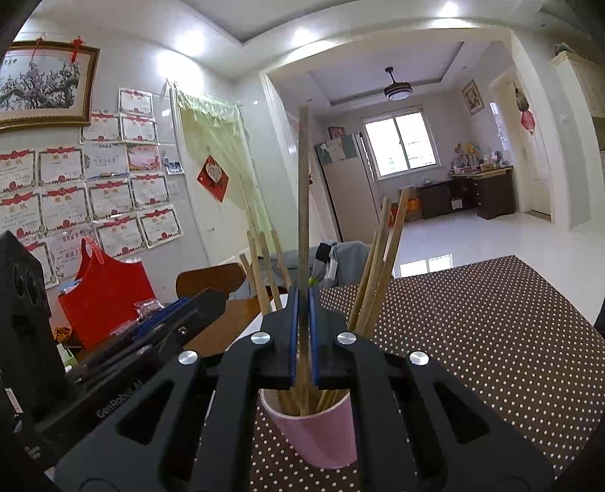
Measured from the camera, the closer of the spot at pixel (168, 248) and the spot at pixel (411, 168) is the spot at pixel (168, 248).
Seen from the camera, the spot at pixel (121, 315) lies at a depth of 2.1 feet.
Of the pair the spot at pixel (463, 120) and the spot at pixel (426, 64), the one farther out is the spot at pixel (463, 120).
Between the spot at pixel (290, 231) and the spot at pixel (343, 101), the one lying at greater depth is the spot at pixel (343, 101).
The Euclidean distance from the spot at pixel (121, 315) to the spot at pixel (290, 231) measures 6.0 feet.
Measured in 3D, the distance from the spot at pixel (168, 248) to the spot at pixel (463, 120) is 17.1 feet.
